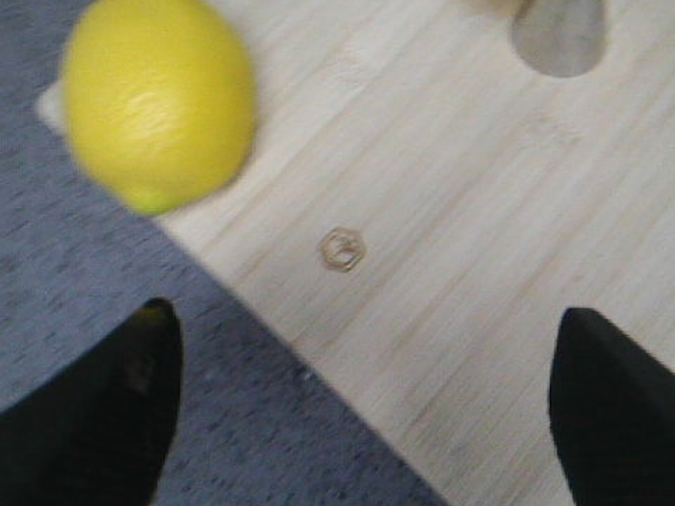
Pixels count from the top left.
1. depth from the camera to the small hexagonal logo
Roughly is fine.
About 26 cm.
